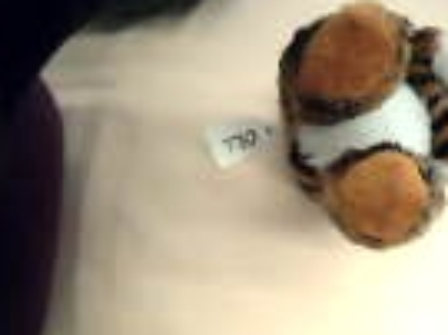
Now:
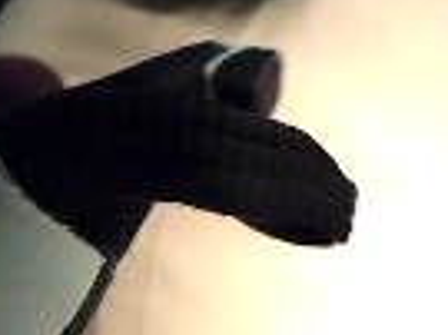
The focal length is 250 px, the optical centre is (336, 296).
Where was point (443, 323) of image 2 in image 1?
out of view
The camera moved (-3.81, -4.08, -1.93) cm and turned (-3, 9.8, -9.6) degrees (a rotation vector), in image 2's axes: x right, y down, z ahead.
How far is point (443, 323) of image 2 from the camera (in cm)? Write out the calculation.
In image 1: out of view, so can't triangulate
Estimated depth ≈ 21.9 cm
